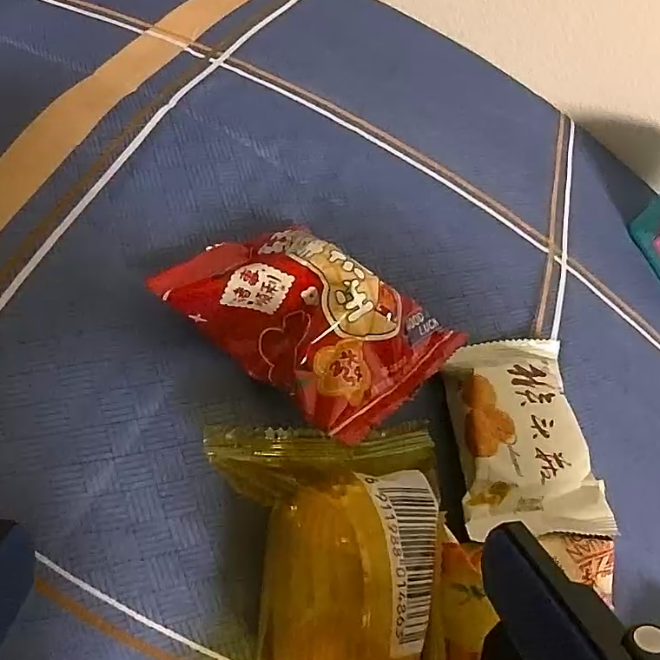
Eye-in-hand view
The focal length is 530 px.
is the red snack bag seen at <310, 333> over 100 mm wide No
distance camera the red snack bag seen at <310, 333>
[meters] The camera is 0.152 m from the red snack bag seen at <310, 333>.
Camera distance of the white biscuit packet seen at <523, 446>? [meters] Estimated at 0.167 m.
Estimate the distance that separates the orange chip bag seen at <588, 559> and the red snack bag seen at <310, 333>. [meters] ~0.121 m
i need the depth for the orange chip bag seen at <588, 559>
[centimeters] The camera is 14.6 cm from the orange chip bag seen at <588, 559>.
